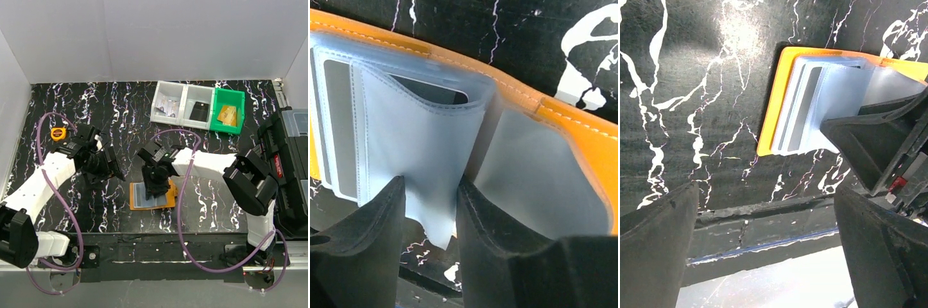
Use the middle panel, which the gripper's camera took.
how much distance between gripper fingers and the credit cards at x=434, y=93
Approximately 2 inches.
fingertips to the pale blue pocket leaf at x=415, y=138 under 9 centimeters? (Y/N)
Y.
